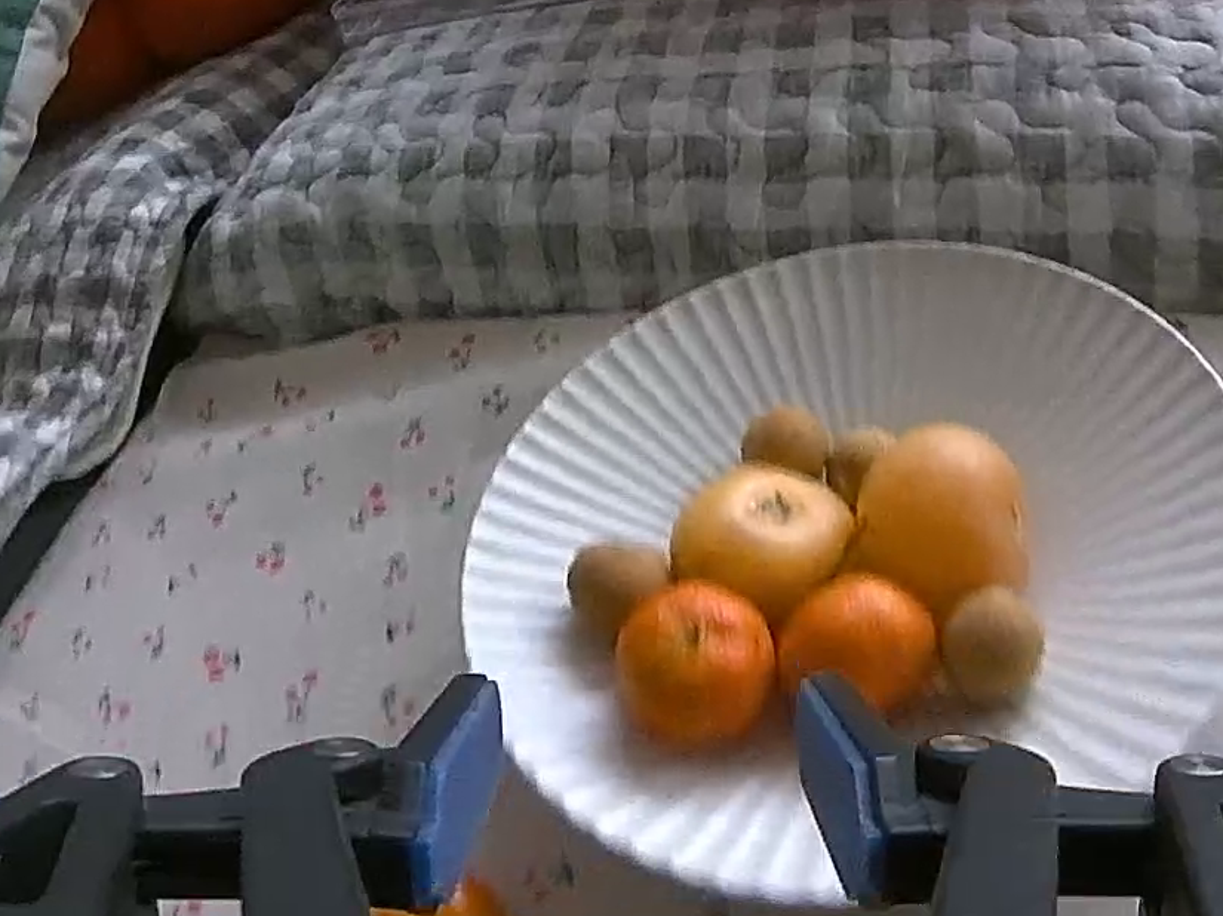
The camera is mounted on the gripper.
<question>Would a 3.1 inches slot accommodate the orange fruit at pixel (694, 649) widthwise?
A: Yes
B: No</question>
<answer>A</answer>
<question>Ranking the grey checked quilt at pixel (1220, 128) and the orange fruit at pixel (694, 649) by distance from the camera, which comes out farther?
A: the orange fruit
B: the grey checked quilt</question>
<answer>B</answer>
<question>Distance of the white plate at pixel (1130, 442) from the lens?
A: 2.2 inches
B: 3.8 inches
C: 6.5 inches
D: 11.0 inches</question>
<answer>D</answer>
